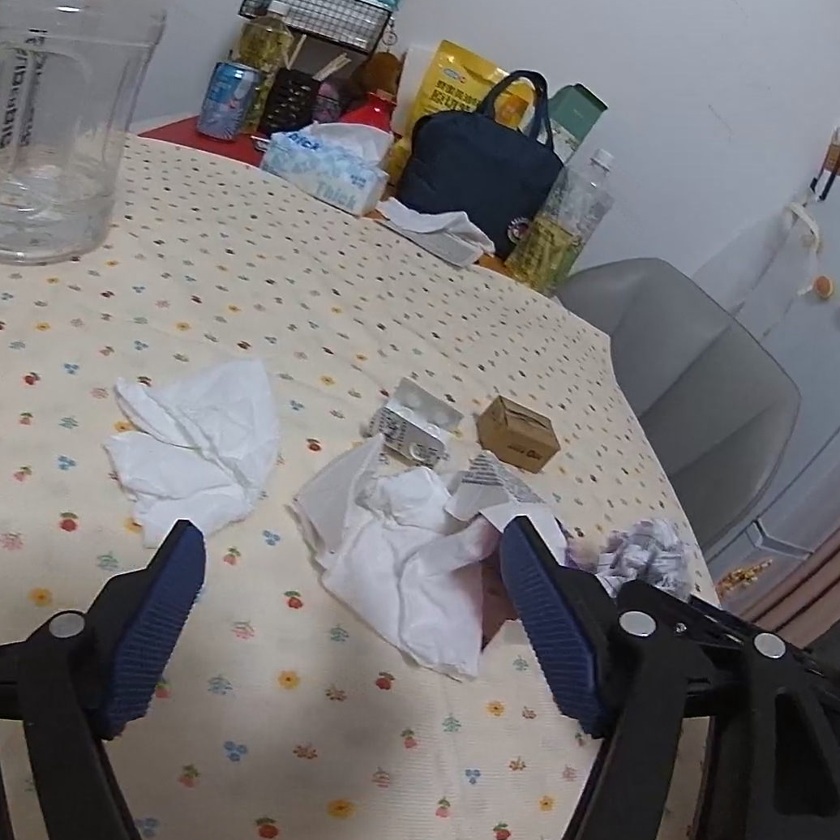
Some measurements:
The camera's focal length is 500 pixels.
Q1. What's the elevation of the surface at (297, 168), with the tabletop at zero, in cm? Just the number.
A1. 2.8

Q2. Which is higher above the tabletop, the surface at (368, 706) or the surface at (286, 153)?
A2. surface at (286, 153)

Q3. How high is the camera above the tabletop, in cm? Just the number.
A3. 16.5

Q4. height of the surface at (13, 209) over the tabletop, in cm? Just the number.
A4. 3.3

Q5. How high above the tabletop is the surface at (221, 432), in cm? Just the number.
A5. 1.5

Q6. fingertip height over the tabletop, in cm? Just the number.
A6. 6.5

